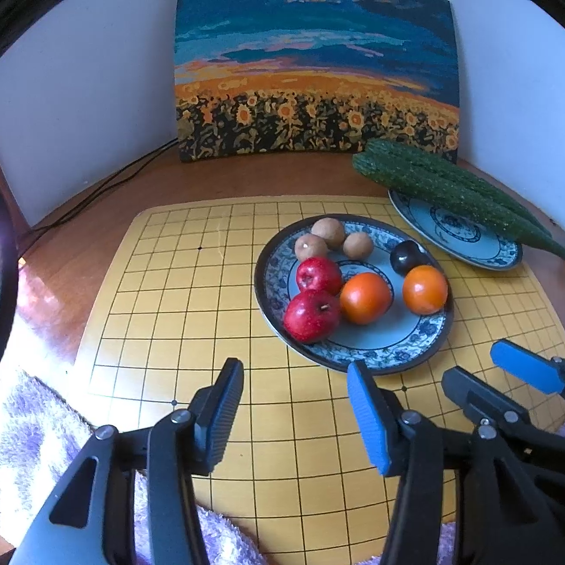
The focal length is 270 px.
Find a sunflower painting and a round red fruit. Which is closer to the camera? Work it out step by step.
Sunflower painting: at (269, 75), depth ≈ 28.9 cm
Round red fruit: at (317, 273), depth ≈ 16.4 cm
Compare the depths: 16.4 < 28.9
Closer to the camera: round red fruit
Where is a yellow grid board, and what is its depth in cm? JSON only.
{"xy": [175, 307], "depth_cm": 18.3}
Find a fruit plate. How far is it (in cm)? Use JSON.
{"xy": [397, 342], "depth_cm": 16.5}
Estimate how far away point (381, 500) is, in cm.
10.8
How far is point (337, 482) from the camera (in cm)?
11.6
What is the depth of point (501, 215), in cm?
20.8
